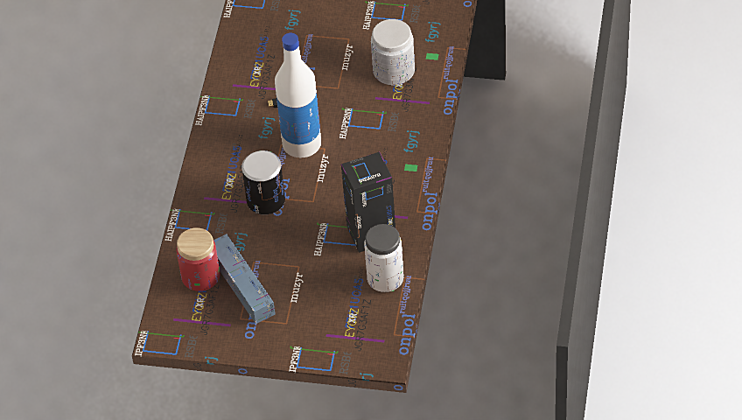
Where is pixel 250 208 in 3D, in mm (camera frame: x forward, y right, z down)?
(4720, -228, -2)

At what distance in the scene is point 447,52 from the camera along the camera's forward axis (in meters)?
4.95

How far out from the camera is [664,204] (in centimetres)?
552.6

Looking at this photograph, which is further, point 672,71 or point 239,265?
point 672,71

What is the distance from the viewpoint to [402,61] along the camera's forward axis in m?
4.85

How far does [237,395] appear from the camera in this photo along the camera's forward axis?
207.37 inches

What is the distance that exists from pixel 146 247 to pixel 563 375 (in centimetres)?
145.6

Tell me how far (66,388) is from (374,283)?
100.7 cm

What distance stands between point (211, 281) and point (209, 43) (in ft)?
4.58

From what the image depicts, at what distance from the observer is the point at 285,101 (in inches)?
184.09

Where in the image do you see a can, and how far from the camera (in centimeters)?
[263, 182], 463.8 centimeters

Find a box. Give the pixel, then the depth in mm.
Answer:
(367, 196), 4533 mm

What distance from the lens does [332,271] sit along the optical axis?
4.63 meters

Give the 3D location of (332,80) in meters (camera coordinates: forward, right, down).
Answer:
(4.919, -0.077, -0.255)

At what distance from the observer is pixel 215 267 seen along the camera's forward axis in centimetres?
458.7

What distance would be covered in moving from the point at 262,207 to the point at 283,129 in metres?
0.17

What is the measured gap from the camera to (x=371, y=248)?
449.9 centimetres

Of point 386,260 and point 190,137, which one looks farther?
point 190,137

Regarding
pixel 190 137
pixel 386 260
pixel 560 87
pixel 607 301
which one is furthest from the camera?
pixel 560 87
